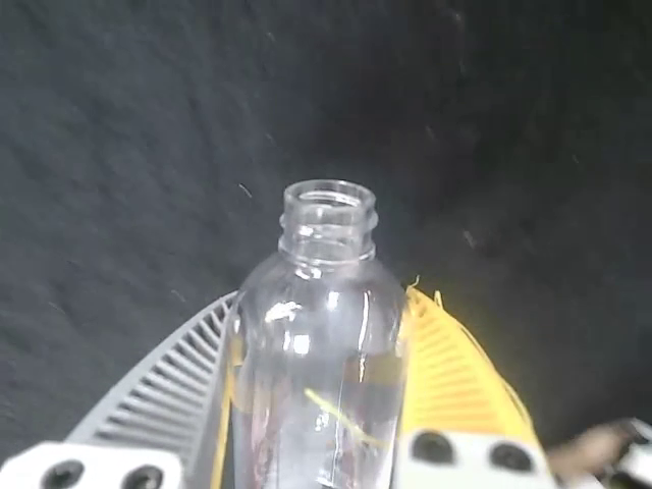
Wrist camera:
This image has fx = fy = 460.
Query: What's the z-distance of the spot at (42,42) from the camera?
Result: 0.13 meters
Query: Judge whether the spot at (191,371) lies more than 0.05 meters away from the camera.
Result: yes
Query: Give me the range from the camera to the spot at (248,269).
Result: 0.16 meters
